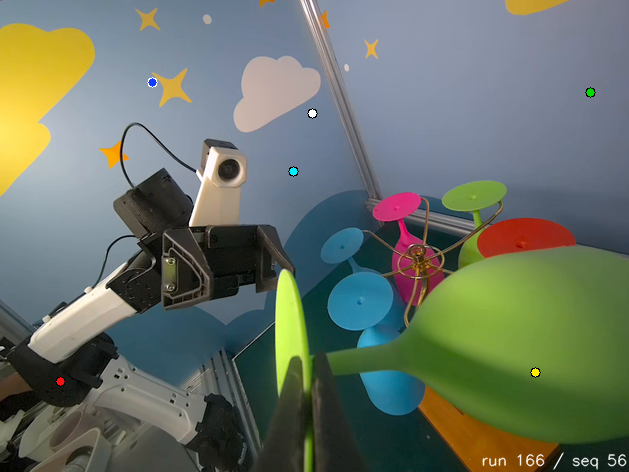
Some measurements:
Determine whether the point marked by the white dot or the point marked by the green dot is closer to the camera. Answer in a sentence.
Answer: That's the point marked by the green dot.
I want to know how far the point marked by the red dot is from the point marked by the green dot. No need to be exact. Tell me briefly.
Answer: Looks like 91 cm.
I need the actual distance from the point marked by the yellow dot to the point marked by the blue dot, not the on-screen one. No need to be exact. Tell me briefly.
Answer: 80 cm
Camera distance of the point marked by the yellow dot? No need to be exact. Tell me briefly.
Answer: Around 11 cm.
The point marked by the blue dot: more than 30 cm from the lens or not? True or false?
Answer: true
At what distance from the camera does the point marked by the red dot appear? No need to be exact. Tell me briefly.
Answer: About 39 cm from the camera.
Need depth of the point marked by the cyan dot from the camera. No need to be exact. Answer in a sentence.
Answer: It's roughly 84 cm from the lens.
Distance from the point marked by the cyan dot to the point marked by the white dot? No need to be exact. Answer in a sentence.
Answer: It's about 18 cm.
